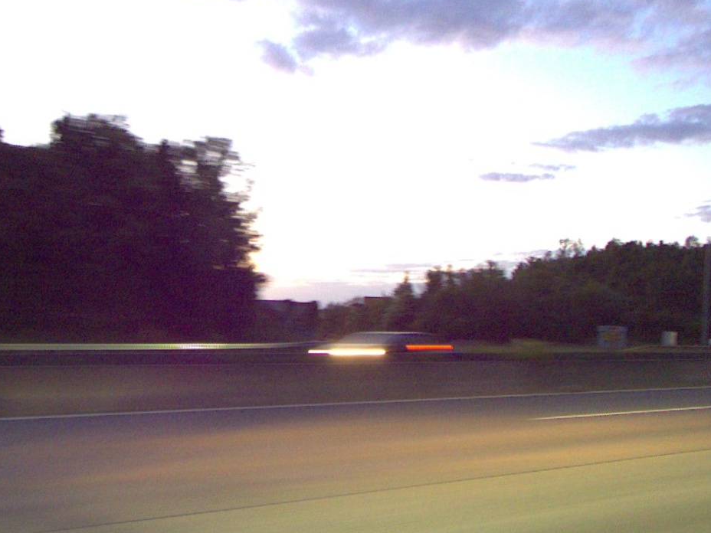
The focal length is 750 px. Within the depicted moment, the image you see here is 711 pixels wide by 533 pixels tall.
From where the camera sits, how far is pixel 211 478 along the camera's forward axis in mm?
7389

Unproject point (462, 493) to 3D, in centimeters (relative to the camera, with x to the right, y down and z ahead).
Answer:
(99, 208, 725)

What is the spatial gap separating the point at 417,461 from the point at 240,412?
521 centimetres

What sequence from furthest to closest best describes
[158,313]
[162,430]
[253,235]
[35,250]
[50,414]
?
1. [253,235]
2. [158,313]
3. [35,250]
4. [50,414]
5. [162,430]

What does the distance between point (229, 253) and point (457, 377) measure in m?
37.4

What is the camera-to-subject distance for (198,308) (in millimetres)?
49230

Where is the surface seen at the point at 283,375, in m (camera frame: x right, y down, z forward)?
(-1.53, 2.21, 15.79)

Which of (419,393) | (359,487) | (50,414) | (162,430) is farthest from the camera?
(419,393)

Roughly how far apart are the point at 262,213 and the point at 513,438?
41918 millimetres

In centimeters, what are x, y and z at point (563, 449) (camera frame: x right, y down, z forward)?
(268, 232, 1028)

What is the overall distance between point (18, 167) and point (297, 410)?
3281cm

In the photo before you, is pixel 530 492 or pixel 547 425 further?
pixel 547 425

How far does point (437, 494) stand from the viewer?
715 centimetres

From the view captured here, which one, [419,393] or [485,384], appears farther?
[485,384]

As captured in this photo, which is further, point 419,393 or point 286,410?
point 419,393

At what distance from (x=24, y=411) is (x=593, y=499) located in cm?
913

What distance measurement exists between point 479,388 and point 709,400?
5228 mm

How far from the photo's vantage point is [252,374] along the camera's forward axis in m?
15.3

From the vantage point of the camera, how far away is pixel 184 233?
46.6m

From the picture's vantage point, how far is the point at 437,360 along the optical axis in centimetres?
1919

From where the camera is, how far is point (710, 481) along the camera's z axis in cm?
847

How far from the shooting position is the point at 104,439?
968 cm

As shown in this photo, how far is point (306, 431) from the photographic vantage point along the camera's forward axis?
11.0 meters
